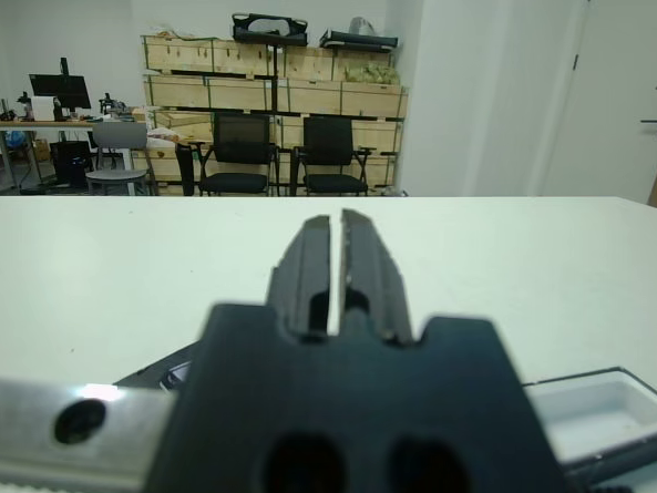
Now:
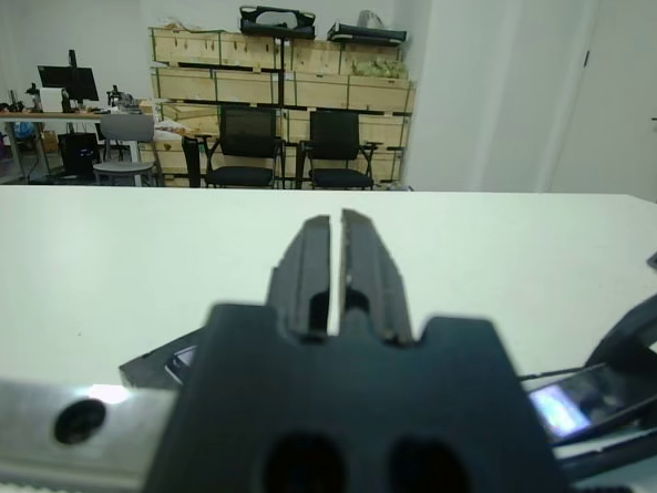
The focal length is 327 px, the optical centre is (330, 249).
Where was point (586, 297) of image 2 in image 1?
[581, 301]
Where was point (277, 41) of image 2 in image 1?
[270, 48]
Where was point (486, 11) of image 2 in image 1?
[476, 18]
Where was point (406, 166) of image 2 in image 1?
[399, 171]
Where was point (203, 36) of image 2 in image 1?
[195, 43]
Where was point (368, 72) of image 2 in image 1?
[360, 78]
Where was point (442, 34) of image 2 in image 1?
[433, 41]
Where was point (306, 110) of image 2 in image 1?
[299, 116]
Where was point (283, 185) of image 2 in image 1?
[277, 191]
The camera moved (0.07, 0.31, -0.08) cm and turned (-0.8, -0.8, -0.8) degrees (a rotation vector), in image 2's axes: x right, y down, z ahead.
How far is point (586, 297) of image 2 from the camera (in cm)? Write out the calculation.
Match in image 1: (581, 301)
Lens distortion: small
With the camera's turn undone = (581, 301) rotated by (0.8, 0.8, 0.8) degrees = (587, 300)
Disparity in y = 300 − 297 = 3 px, too small to triangulate
Estimated depth ≈ 31.8 cm
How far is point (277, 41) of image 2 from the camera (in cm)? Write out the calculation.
Match in image 1: (270, 48)
Lens distortion: small
With the camera's turn undone = (270, 48) rotated by (0.8, 0.8, 0.8) degrees = (277, 41)
Disparity in x = 277 − 277 = 0 px, too small to triangulate
Estimated depth ≈ 241.9 cm
